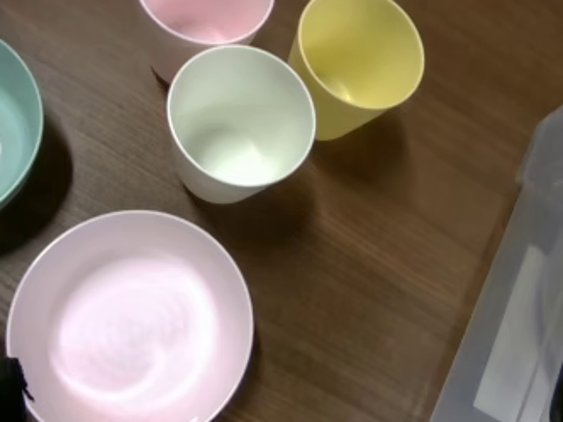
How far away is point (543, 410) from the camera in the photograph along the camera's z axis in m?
0.254

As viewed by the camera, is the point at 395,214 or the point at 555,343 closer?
the point at 555,343

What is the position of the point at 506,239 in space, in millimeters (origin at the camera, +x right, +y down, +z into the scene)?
(162, 21, 395)

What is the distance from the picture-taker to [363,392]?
13.58 inches

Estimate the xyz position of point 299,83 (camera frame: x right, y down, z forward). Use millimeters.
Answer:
(9, -67, 287)

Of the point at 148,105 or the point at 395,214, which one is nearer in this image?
the point at 148,105

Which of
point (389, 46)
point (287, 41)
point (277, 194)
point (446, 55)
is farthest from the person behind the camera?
point (446, 55)

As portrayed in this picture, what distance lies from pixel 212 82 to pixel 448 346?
228 millimetres

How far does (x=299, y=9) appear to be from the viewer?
39.9cm

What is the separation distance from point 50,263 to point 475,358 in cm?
26.0

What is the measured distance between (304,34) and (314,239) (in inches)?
5.09

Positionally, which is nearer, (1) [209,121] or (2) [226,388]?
(2) [226,388]

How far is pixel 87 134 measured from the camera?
340mm

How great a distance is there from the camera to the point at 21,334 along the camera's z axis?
273 mm

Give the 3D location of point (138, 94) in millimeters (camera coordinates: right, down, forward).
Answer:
(-92, -76, 354)

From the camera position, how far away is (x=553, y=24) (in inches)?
18.06

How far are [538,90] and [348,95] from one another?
16.9cm

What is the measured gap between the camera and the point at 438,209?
0.388 metres

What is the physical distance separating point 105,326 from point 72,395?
39 millimetres

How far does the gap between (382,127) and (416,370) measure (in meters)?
0.167

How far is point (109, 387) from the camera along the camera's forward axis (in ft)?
1.004

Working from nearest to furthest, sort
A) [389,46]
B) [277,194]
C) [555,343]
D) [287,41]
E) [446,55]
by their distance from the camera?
1. [555,343]
2. [389,46]
3. [277,194]
4. [287,41]
5. [446,55]

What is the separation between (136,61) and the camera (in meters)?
0.359
